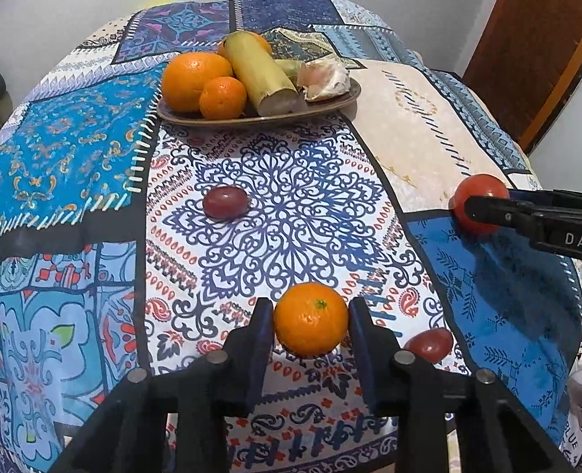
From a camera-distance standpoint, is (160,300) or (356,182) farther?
(356,182)

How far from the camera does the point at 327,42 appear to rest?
0.36m

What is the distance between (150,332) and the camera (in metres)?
0.12

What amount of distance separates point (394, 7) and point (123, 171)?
1.71 metres

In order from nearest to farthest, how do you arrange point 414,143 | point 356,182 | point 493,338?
point 493,338, point 356,182, point 414,143

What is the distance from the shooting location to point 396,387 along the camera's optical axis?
0.06m

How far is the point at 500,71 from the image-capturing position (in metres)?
1.22

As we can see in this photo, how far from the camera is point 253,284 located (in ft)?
0.47

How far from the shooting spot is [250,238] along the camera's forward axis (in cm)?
16.0

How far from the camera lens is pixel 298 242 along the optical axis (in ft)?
0.53

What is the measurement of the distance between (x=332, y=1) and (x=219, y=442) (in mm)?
675

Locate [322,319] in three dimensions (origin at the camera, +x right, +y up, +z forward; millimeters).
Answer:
(12, -33, 105)

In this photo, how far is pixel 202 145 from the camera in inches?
8.01

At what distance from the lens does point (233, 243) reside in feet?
0.52

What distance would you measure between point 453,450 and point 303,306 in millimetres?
117

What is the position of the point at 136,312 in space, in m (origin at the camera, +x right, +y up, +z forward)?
(-0.084, -0.041, 0.127)

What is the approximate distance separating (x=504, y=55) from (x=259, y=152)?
2100mm

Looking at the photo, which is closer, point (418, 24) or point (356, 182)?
point (356, 182)

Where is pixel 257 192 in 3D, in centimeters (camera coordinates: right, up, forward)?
(-2.2, 2.9, 17.9)

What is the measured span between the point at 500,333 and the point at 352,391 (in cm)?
11.2

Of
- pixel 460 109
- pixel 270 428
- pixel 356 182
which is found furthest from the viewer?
pixel 460 109

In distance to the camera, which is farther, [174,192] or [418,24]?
[418,24]

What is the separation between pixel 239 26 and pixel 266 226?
1.446 feet
